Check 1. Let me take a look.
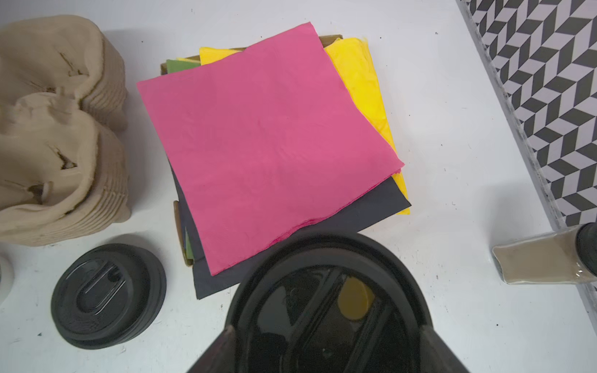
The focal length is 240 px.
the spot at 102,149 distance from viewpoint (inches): 9.2
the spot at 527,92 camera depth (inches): 14.5
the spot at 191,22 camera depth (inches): 15.4
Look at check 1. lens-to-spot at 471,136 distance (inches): 12.8
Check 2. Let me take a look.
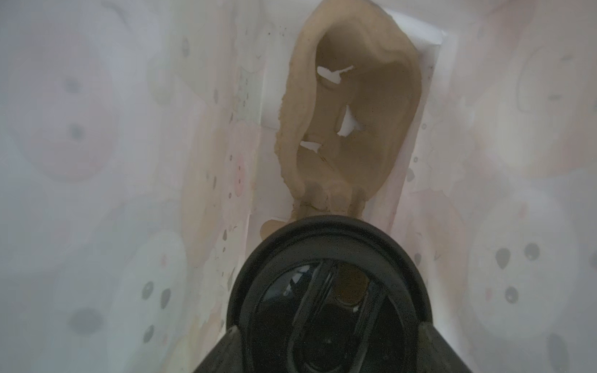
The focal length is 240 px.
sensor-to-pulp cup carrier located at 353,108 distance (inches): 7.5
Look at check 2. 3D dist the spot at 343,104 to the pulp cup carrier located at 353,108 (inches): 0.4
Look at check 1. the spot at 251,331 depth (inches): 3.6
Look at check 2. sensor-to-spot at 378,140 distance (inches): 7.6
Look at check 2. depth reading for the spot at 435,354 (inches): 2.6
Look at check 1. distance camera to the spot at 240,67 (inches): 11.0
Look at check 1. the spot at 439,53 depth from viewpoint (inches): 14.9
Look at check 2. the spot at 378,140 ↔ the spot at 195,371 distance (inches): 6.9
